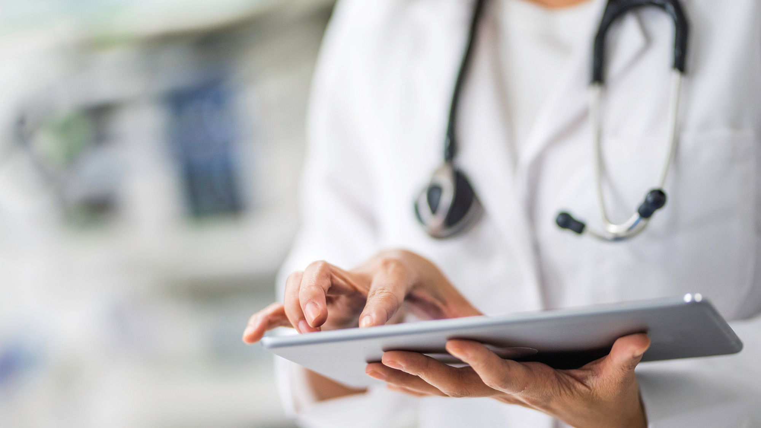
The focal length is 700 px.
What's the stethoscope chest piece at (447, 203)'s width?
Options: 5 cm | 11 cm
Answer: 5 cm
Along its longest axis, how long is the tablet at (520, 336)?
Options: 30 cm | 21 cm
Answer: 21 cm
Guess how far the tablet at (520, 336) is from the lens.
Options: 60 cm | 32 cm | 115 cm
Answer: 32 cm
